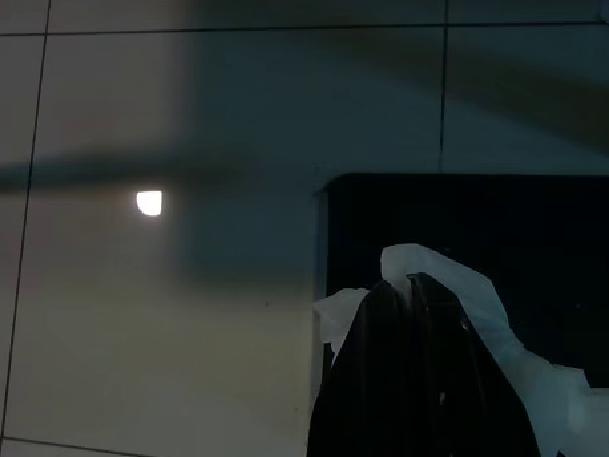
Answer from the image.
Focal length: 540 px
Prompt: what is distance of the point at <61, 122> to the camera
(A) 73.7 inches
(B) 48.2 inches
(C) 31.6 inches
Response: (C) 31.6 inches

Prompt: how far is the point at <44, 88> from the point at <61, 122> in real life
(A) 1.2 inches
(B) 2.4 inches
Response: (B) 2.4 inches

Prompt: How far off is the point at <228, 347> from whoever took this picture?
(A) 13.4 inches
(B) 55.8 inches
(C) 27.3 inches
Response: (C) 27.3 inches

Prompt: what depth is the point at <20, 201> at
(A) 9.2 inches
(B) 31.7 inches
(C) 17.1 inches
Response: (B) 31.7 inches

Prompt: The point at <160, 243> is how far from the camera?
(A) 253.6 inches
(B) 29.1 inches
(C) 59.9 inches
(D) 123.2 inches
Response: (B) 29.1 inches

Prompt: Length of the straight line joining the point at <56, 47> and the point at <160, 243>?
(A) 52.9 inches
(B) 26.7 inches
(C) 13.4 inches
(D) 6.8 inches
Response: (C) 13.4 inches

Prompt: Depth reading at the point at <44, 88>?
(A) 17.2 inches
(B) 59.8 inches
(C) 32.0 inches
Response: (C) 32.0 inches

